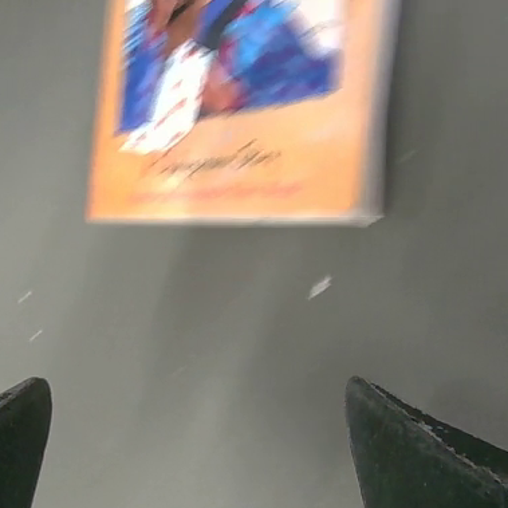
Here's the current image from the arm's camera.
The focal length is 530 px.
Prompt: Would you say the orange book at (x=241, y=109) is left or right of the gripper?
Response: Right.

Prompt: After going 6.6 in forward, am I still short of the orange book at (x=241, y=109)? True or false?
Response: False.

